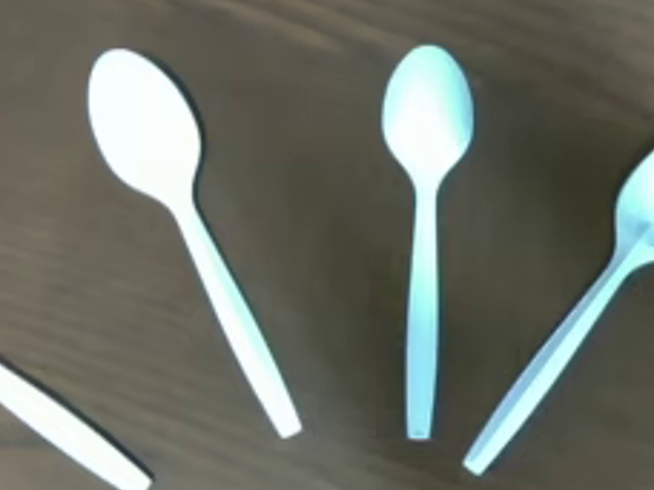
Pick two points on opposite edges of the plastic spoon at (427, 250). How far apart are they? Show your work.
Actual size ≈ 16.3 cm
Opposite edges: (427, 47), (427, 436)
Size in the image = 436 − 47 = 389 px
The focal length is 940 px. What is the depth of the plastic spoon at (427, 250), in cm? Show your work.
Depth = focal length × actual size ÷ size in the image = 940 × 16.3 ÷ 389 = 39.4 cm
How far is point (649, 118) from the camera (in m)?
0.395
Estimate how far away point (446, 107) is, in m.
0.381
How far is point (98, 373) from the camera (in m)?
0.348
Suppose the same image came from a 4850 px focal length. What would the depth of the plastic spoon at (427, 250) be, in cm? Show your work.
Depth = focal length × actual size ÷ size in the image = 4850 × 16.3 ÷ 389 = 203.2 cm
